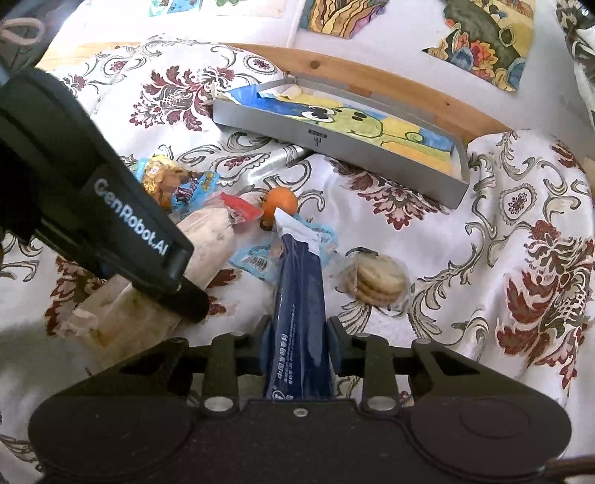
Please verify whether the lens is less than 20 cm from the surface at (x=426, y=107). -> No.
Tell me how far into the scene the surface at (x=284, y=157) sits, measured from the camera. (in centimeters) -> 31.4 cm.
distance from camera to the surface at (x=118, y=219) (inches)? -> 2.3 in.
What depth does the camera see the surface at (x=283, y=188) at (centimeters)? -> 26.0 cm.
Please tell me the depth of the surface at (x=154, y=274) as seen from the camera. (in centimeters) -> 7.3 cm.
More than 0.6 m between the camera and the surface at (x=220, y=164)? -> No.
